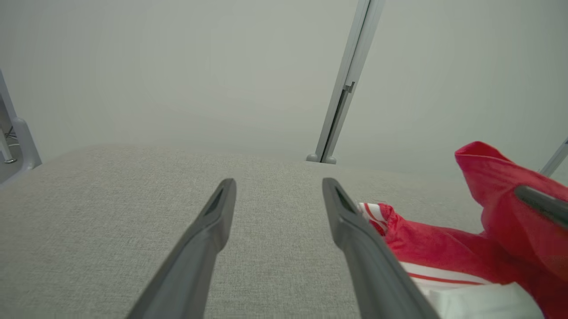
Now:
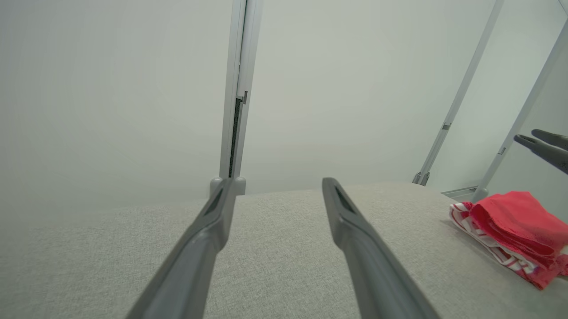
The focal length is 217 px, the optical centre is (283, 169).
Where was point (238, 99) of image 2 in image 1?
[344, 89]
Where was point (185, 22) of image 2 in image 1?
[316, 22]
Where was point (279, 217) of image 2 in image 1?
[376, 182]
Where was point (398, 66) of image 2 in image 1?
[518, 67]
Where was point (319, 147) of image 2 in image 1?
[412, 141]
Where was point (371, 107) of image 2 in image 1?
[478, 108]
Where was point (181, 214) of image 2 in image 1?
[305, 165]
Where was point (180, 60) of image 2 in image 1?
[306, 54]
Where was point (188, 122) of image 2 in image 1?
[301, 104]
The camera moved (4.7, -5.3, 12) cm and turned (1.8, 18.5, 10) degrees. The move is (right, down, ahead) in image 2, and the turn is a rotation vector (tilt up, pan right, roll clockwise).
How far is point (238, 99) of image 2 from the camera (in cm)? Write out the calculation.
In image 1: (344, 89)
Lens distortion: small
With the camera's turn undone = (344, 89) rotated by (-1.8, -18.5, -10) degrees = (259, 96)
Shift in x = 259 − 238 = 21 px
Pixels from centre = 259 − 283 = -24 px
Depth = (focal length × move right − pixels from centre × move ahead) ÷ shift = (217 × 4.7 − (-24) × 12) ÷ 21 = (1019.9 − (-288)) ÷ 21 = 1307.9 ÷ 21 = 62.3 cm
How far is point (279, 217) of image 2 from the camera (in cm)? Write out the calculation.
In image 1: (376, 182)
Lens distortion: small
With the camera's turn undone = (376, 182) rotated by (-1.8, -18.5, -10) degrees = (303, 178)
Shift in y = 178 − 217 = -39 px
Pixels from centre = 178 − 169 = 9 px
Depth = (focal length × move down − pixels from centre × move ahead) ÷ shift = (217 × (-5.3) − 9 × 12) ÷ (-39) = (-1150.1 − 108) ÷ (-39) = -1258.1 ÷ (-39) = 32.3 cm
